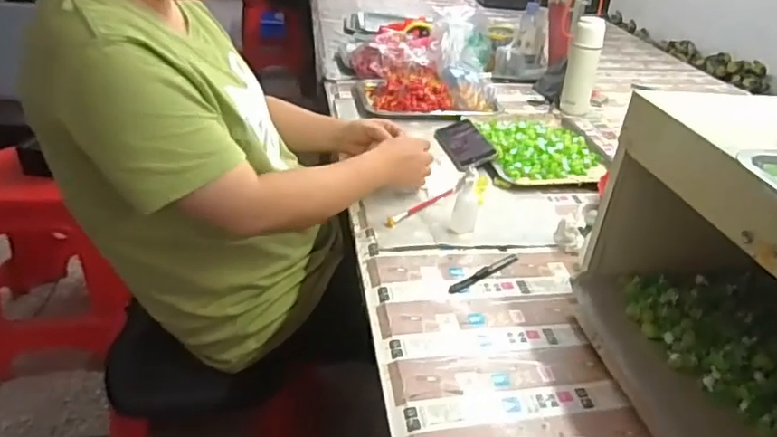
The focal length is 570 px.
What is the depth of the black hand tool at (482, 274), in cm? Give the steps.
Edge pixels: (448, 293), (517, 255)
Actual span across the line of sight ~ 11.0 cm
Span in pixels = sqrt((517 - 448)**2 + (293 - 255)**2) = 79 px
Distance = focal length * actual span / span in pixels = 570 * 11.0 / 79 = 79.4 cm
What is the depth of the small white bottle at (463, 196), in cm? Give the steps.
Edge pixels: (472, 166), (459, 235)
Actual span across the line of sight ~ 10.4 cm
Span in pixels = sqrt((472 - 459)**2 + (235 - 166)**2) = 70 px
Distance = focal length * actual span / span in pixels = 570 * 10.4 / 70 = 84.7 cm
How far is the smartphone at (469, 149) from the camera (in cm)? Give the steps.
Edge pixels: (450, 123), (481, 165)
Actual span across the line of sight ~ 10.3 cm
Span in pixels = sqrt((481 - 450)**2 + (165 - 123)**2) = 52 px
Distance = focal length * actual span / span in pixels = 570 * 10.3 / 52 = 112.9 cm
